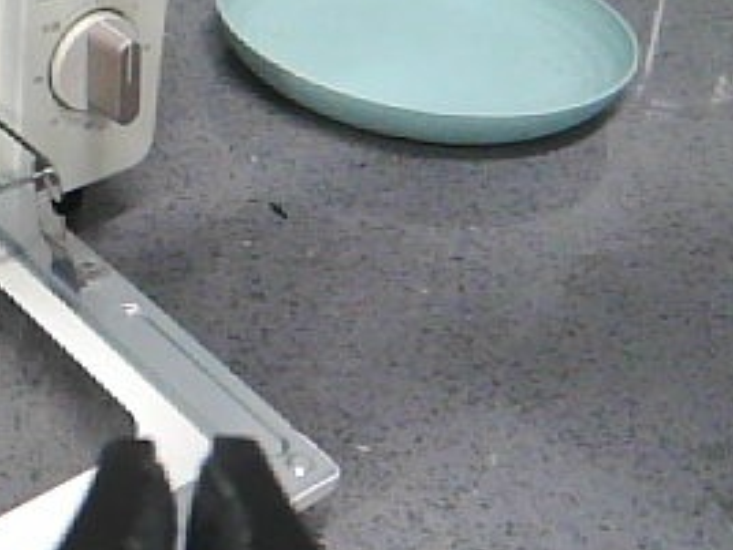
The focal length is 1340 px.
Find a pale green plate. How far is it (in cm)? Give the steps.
Position in the image: (408, 36)
Edges: (217, 1), (629, 76)
Size in the image = √((629 − 217)² + (76 − 1)²) = 419 px
Physical size ≈ 19.3 cm
Distance = focal length × physical size ÷ size in the image = 1340 × 19.3 ÷ 419 = 61.7 cm
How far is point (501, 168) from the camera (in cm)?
56.9
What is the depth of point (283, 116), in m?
0.593
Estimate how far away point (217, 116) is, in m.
0.589
